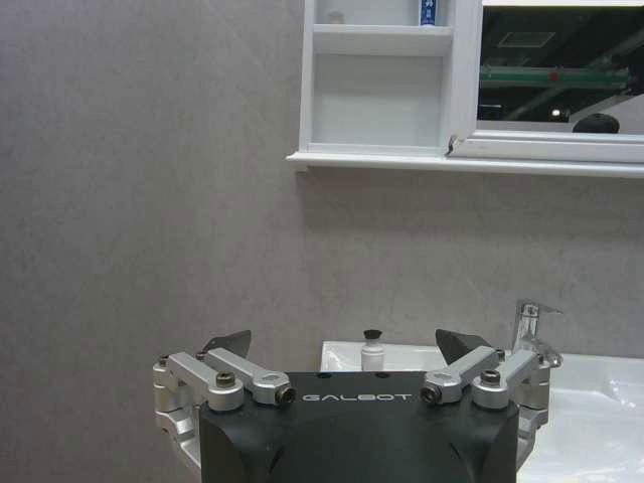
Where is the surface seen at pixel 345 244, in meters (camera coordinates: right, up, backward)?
(0.045, 0.007, -0.845)

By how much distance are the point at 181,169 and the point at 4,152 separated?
401mm

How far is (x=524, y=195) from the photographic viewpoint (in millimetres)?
817

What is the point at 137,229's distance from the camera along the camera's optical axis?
867mm

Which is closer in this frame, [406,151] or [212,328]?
[406,151]

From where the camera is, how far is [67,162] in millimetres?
863

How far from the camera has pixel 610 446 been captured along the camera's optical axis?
700 mm

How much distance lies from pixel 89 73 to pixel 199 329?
2.001ft

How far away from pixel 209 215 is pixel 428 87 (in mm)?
540

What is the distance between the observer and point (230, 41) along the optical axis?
836mm

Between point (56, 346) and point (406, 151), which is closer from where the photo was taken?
point (406, 151)

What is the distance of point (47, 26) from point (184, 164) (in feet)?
1.383

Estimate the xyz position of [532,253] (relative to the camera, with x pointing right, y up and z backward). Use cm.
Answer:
(43.6, -1.3, -82.4)

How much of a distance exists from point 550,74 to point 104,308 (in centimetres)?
103.8

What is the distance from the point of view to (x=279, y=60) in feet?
2.737

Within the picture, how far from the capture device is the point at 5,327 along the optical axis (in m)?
0.886

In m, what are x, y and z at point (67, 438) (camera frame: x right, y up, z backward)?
(-0.593, -0.441, -0.899)

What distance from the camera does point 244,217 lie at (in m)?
0.856

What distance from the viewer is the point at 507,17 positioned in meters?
0.712

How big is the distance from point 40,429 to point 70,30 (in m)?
0.897

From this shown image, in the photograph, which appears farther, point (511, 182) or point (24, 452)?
point (24, 452)
